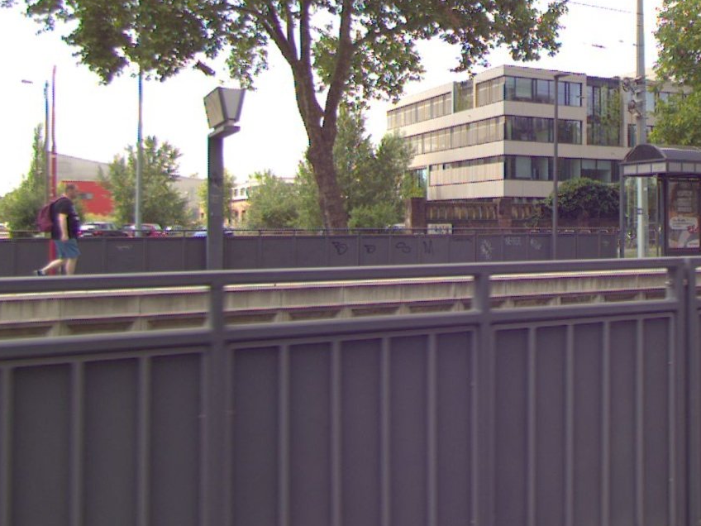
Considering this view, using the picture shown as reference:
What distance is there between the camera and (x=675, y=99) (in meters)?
36.5

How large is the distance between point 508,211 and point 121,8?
845 inches

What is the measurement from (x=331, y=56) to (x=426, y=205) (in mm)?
9723

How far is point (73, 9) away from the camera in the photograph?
1057 inches

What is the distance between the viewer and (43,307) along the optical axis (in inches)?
477

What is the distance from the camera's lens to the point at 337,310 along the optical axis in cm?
1331

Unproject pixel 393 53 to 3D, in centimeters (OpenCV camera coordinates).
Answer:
(183, -844, 3396)

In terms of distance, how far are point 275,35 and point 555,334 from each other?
2371cm

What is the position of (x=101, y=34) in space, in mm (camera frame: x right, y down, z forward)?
(-6447, -5842, 22863)

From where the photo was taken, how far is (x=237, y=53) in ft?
114

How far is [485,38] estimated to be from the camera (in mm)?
29740

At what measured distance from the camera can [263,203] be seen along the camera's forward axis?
8107cm

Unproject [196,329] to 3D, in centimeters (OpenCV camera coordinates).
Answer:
(-217, 91, 1269)

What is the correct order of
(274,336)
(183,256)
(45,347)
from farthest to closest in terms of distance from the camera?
(183,256), (274,336), (45,347)

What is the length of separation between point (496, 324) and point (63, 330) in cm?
630

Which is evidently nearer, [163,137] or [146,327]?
[146,327]

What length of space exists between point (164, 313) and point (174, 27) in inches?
484

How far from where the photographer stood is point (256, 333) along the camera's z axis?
12112mm

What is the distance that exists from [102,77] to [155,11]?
541 centimetres

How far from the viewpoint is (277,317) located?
13.0 m

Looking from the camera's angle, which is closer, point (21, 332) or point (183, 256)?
point (21, 332)

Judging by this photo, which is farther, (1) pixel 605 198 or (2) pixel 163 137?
(2) pixel 163 137

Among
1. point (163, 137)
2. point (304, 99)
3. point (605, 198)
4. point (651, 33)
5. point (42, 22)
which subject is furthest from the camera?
point (163, 137)
